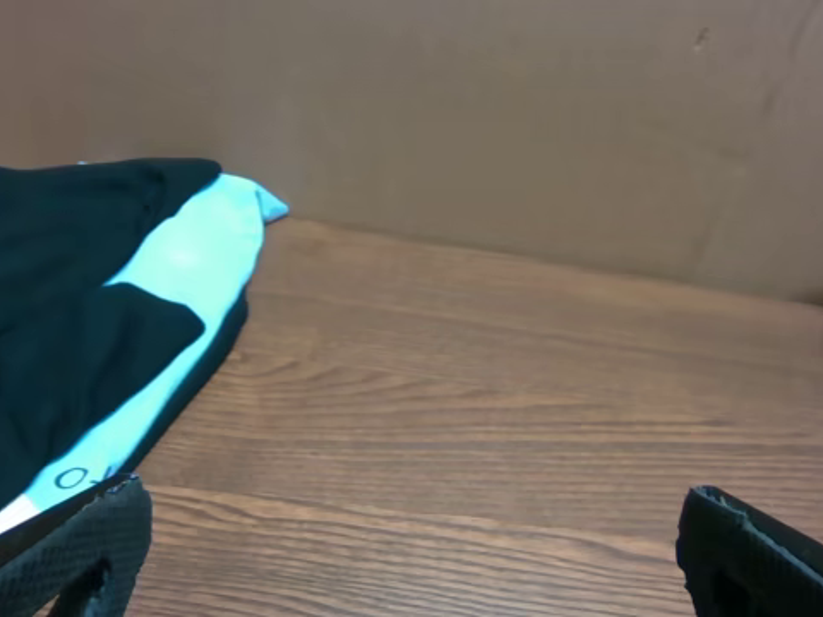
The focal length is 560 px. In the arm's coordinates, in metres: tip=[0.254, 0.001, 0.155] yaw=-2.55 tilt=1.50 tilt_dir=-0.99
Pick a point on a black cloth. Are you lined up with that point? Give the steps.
Black cloth: pixel (18, 348)
Going straight down, the gripper lands: below the picture
Error right in the picture ≈ -0.192 m
Error up in the picture ≈ 0.178 m
Picture right, in the arm's axes = (cos(yaw), sin(yaw)) = (cos(-2.55), sin(-2.55)) = (-0.830, -0.558)
Picture up, in the arm's axes = (-sin(yaw), cos(yaw)) = (0.558, -0.830)
Move = error right × picture right + error up × picture up = -0.192 × (-0.830, -0.558) + 0.178 × (0.558, -0.830) = (0.259, -0.041) m
Target = tip + move = (0.254, 0.001) + (0.259, -0.041) = (0.513, -0.040) m
Distance to move = √(0.259² + (-0.041)²) = 0.262 m
Lined up (within 0.02 m)? 0.262 ≥ 0.02, so no
